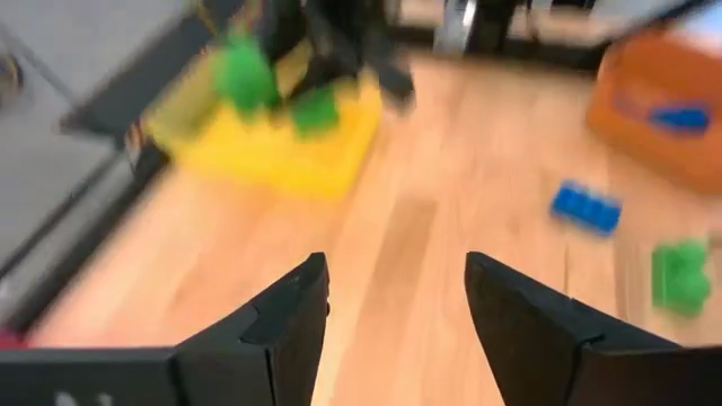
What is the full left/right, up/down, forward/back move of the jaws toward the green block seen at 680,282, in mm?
271 right, 117 down, 184 forward
